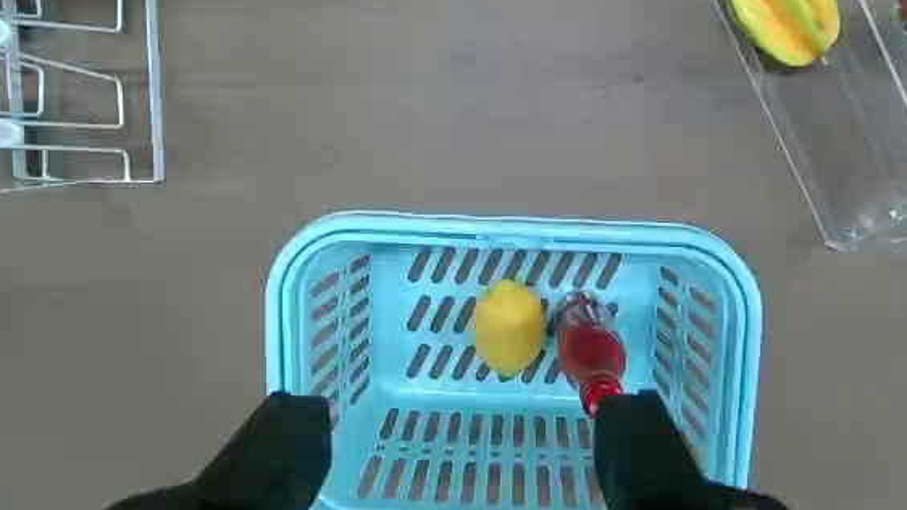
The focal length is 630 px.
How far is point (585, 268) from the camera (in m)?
0.579
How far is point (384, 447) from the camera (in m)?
0.516
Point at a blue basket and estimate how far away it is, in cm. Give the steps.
Pixel: (502, 233)
Edge pixels: (265, 379), (755, 398)
Apparent size = sqrt((755 - 265)^2 + (398 - 379)^2) = 490 px
Physical size: about 32.1 cm
Depth = focal length * physical size / apparent size = 630 * 32.1 / 490 = 41.3 cm
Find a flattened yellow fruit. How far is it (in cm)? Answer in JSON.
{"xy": [781, 4], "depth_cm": 48.9}
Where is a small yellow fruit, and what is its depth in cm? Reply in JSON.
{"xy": [509, 326], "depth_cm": 52.7}
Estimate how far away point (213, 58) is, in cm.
56.7
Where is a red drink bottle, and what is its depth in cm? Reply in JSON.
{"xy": [589, 352], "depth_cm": 44.7}
